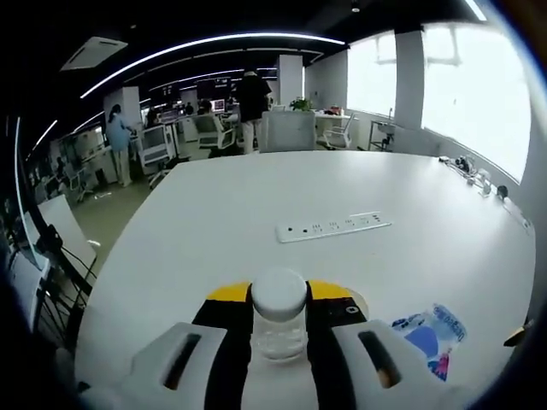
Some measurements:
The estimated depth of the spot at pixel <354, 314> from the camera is 7 cm.
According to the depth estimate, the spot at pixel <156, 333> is 18 cm from the camera.
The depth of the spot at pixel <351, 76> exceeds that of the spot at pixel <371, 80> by 52 cm.
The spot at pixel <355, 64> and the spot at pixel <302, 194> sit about 428 cm from each other.
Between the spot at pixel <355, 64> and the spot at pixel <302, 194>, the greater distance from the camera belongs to the spot at pixel <355, 64>.
